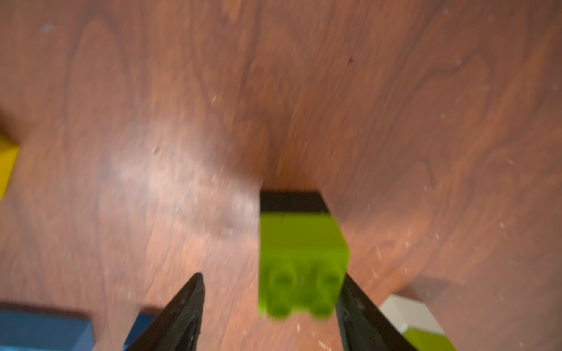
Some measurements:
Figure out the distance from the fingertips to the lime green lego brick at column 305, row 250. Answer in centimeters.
approx. 4.0 cm

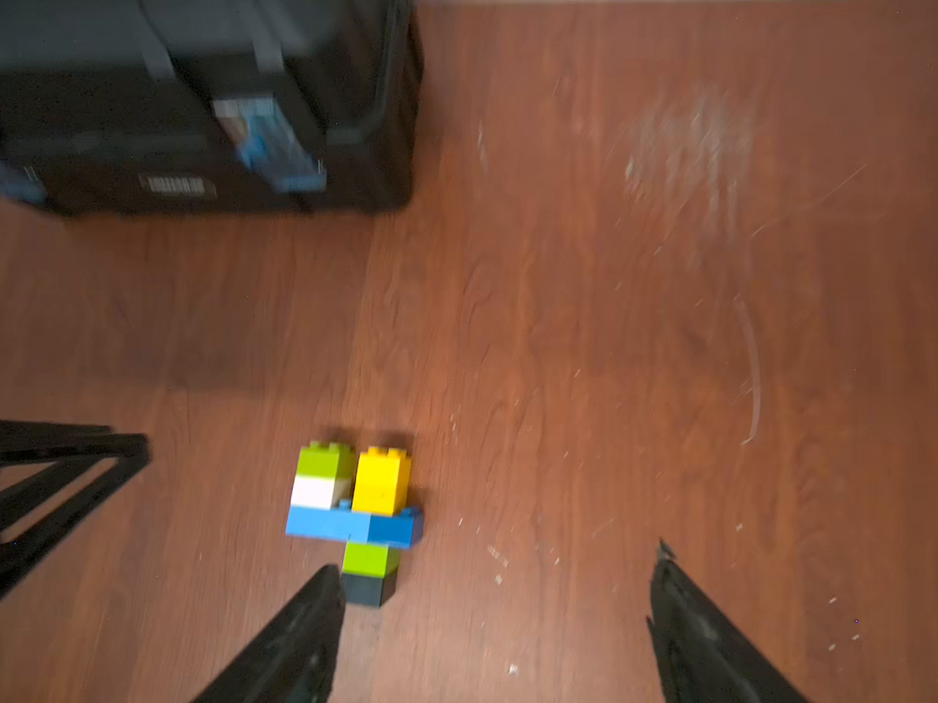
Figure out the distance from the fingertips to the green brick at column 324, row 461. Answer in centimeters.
approx. 24.9 cm

